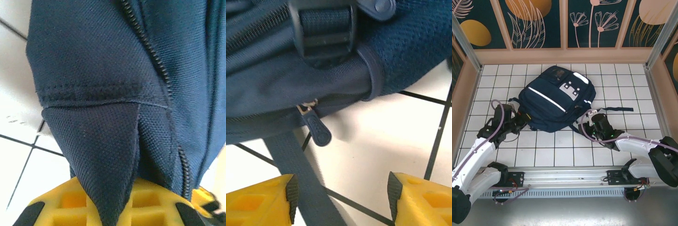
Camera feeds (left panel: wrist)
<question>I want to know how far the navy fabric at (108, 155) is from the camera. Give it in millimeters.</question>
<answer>61 millimeters</answer>
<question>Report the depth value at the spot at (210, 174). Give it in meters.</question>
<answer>0.669 meters</answer>
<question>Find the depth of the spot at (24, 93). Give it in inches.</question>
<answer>7.5 inches</answer>
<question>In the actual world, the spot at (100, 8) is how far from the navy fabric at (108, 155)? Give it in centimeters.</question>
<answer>5.4 centimeters</answer>
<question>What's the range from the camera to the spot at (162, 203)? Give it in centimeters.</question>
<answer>6.4 centimeters</answer>
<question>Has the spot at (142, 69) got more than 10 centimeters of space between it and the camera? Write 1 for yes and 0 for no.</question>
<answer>0</answer>
